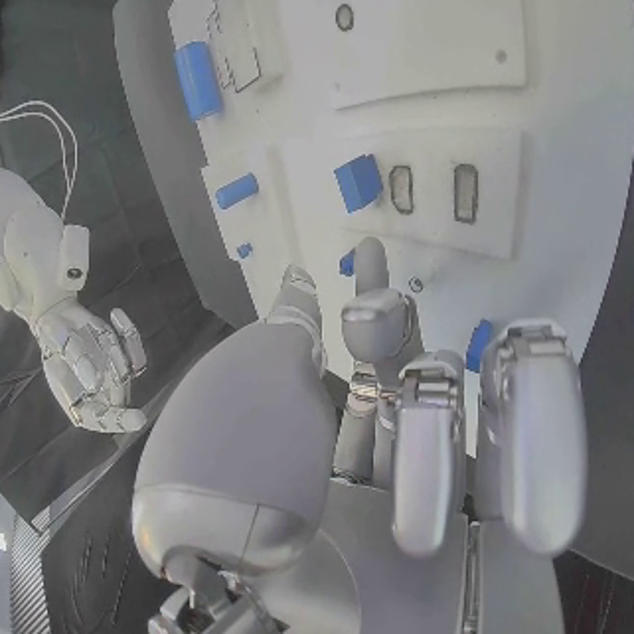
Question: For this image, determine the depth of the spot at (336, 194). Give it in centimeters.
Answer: Approximately 18.6 cm.

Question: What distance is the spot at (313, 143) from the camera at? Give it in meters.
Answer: Approximately 0.178 m.

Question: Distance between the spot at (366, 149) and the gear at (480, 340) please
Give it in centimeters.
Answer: Roughly 11.3 cm.

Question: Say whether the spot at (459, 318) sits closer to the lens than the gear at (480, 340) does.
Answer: No.

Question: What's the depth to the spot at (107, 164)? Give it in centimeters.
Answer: The camera is 75.6 cm from the spot at (107, 164).

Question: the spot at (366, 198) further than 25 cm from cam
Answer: No.

